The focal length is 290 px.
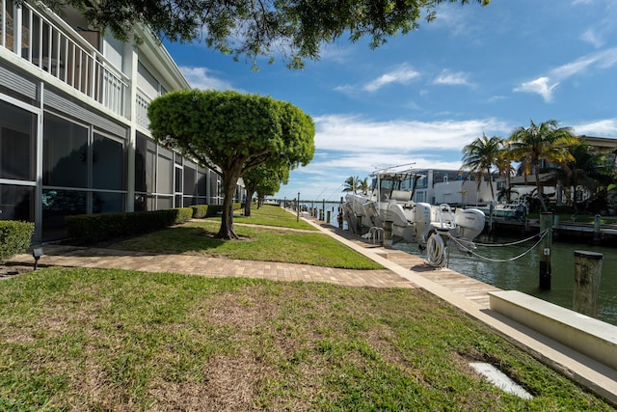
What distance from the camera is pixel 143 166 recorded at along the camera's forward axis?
1123cm

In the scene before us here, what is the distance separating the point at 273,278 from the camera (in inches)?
221

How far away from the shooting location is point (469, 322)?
4160 mm

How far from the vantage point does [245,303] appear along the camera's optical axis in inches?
161

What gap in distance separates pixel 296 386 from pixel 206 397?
2.36 feet

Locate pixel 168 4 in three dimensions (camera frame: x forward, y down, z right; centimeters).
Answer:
(396, -275, -191)

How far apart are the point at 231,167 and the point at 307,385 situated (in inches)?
324

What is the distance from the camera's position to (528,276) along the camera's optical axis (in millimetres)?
10492

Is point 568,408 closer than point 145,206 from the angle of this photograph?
Yes

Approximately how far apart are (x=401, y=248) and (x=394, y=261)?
847cm

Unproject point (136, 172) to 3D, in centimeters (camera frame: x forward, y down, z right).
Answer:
(1072, -125, -636)

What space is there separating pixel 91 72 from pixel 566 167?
106 feet

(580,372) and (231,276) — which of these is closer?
(580,372)

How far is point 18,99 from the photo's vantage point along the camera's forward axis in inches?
235

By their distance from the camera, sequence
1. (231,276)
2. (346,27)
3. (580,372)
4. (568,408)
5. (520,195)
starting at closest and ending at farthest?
1. (568,408)
2. (580,372)
3. (346,27)
4. (231,276)
5. (520,195)

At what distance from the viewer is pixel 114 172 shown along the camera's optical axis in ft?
31.3

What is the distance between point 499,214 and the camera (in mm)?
27484

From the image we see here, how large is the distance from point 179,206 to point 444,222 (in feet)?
44.6

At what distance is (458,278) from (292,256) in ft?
13.5

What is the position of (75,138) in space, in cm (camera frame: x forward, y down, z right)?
(784, -182, -629)

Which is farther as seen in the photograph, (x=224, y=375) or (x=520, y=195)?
(x=520, y=195)

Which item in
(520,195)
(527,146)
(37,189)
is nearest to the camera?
(37,189)

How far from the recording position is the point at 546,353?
329cm
